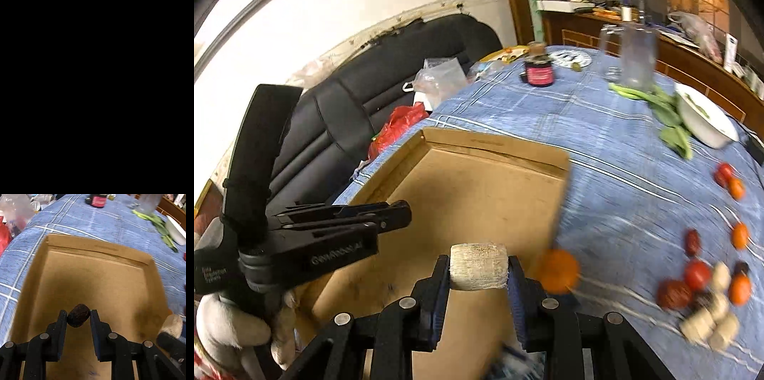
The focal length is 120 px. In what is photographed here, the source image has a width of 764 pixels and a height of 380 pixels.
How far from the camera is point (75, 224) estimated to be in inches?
9.32

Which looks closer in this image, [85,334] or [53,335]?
[53,335]

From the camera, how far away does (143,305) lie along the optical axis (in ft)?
0.638

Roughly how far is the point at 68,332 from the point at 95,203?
35.8cm

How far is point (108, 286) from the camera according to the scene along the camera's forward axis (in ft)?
0.627

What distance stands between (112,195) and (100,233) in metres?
0.327

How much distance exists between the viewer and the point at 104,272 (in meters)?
0.202

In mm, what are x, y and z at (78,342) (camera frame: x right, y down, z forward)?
(-17, 71, 138)

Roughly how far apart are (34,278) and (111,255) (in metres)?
0.139

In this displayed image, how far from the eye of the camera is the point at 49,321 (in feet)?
0.462

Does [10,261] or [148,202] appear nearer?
[10,261]

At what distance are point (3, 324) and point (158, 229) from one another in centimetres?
50.9

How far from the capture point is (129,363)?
5.6cm

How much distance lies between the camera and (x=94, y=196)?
0.920 ft

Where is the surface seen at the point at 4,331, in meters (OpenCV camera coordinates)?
(-0.113, 0.061, 0.113)

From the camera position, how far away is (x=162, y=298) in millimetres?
177

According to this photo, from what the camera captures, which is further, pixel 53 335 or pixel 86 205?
pixel 86 205

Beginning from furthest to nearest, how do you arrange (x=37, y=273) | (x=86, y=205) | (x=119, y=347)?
(x=86, y=205) → (x=37, y=273) → (x=119, y=347)

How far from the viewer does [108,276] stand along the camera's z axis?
0.657ft

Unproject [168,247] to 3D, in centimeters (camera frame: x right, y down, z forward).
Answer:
(25.3, -12.6, 31.4)

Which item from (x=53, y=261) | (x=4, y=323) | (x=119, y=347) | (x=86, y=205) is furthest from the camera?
(x=86, y=205)

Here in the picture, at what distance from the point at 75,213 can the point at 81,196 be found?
0.462 feet

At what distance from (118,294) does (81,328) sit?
0.082m
